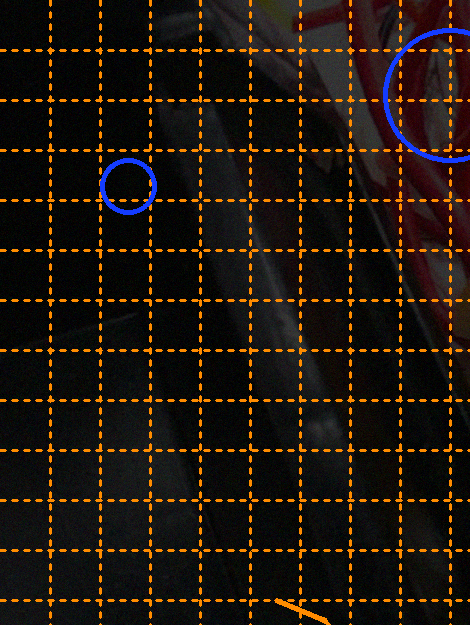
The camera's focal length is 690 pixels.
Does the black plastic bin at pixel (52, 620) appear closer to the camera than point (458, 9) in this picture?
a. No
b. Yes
b. Yes

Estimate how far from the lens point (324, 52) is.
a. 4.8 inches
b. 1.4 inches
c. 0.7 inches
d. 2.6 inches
a. 4.8 inches

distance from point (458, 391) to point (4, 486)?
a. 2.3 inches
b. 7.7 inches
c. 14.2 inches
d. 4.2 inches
a. 2.3 inches

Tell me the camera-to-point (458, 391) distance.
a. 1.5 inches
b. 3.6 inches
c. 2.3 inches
c. 2.3 inches

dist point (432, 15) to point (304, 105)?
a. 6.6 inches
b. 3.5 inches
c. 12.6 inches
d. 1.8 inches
d. 1.8 inches

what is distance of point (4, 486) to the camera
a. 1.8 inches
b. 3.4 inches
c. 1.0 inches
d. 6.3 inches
b. 3.4 inches

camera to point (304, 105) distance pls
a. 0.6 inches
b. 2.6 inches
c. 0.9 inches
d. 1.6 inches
b. 2.6 inches

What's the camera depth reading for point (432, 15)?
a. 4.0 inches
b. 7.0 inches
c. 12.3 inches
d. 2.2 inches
a. 4.0 inches

